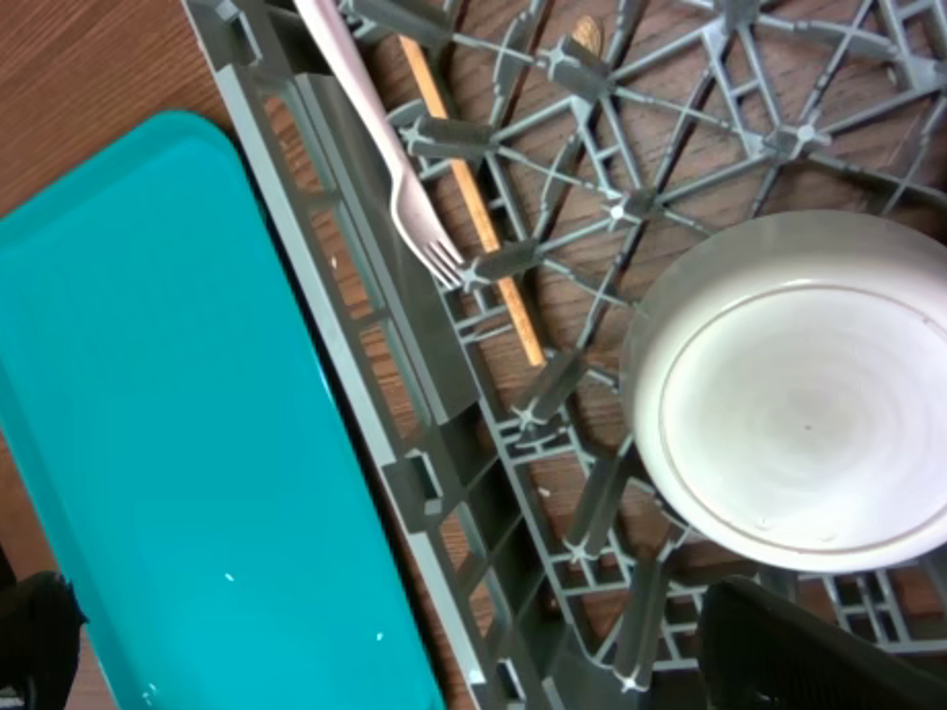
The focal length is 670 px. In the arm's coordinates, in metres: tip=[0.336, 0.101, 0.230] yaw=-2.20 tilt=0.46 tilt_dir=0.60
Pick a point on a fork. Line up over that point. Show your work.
Fork: pixel (419, 224)
Spot straight below the gripper: (612, 317)
Gap right in the picture ≈ -0.086 m
Gap up in the picture ≈ 0.038 m
Picture right, in the arm's axes = (cos(yaw), sin(yaw)) = (cos(-2.20), sin(-2.20)) = (-0.589, -0.808)
Picture up, in the arm's axes = (-sin(yaw), cos(yaw)) = (0.808, -0.589)
Move = gap right × picture right + gap up × picture up = -0.086 × (-0.589, -0.808) + 0.038 × (0.808, -0.589) = (0.081, 0.047) m
New position = tip + move = (0.336, 0.101) + (0.081, 0.047) = (0.417, 0.148) m
Distance to move = √(0.081² + 0.047²) = 0.094 m
Lined up before moving (within 0.02 m)? 0.094 ≥ 0.02, so no
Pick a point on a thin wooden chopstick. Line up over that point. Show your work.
Thin wooden chopstick: pixel (415, 52)
Spot straight below the gripper: (612, 317)
Gap right in the picture ≈ -0.086 m
Gap up in the picture ≈ 0.109 m
Picture right, in the arm's axes = (cos(yaw), sin(yaw)) = (cos(-2.20), sin(-2.20)) = (-0.589, -0.808)
Picture up, in the arm's axes = (-sin(yaw), cos(yaw)) = (0.808, -0.589)
Move = gap right × picture right + gap up × picture up = -0.086 × (-0.589, -0.808) + 0.109 × (0.808, -0.589) = (0.139, 0.005) m
New position = tip + move = (0.336, 0.101) + (0.139, 0.005) = (0.475, 0.106) m
Distance to move = √(0.139² + 0.005²) = 0.139 m
Lined up before moving (within 0.02 m)? 0.139 ≥ 0.02, so no
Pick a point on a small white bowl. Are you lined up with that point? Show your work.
Small white bowl: pixel (825, 376)
Spot straight below the gripper: (612, 317)
Gap right in the picture ≈ 0.070 m
Gap up in the picture ≈ 0.006 m (as if seen from straight overhead; perspective puts the point's pixel below the landing spot)
Picture right, in the arm's axes = (cos(yaw), sin(yaw)) = (cos(-2.20), sin(-2.20)) = (-0.589, -0.808)
Picture up, in the arm's axes = (-sin(yaw), cos(yaw)) = (0.808, -0.589)
Move = gap right × picture right + gap up × picture up = 0.070 × (-0.589, -0.808) + 0.006 × (0.808, -0.589) = (-0.036, -0.060) m
New position = tip + move = (0.336, 0.101) + (-0.036, -0.060) = (0.300, 0.041) m
Distance to move = √((-0.036)² + (-0.060)²) = 0.070 m
Lined up (within 0.02 m)? 0.070 ≥ 0.02, so no
